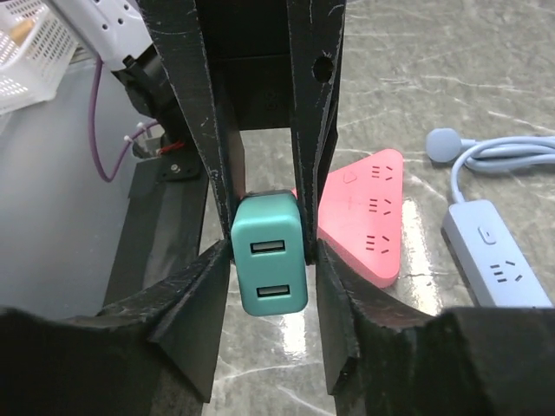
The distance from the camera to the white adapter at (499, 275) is 0.29 metres.
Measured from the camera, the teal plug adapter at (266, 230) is 0.12 metres away.
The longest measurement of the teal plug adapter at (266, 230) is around 0.05 metres.
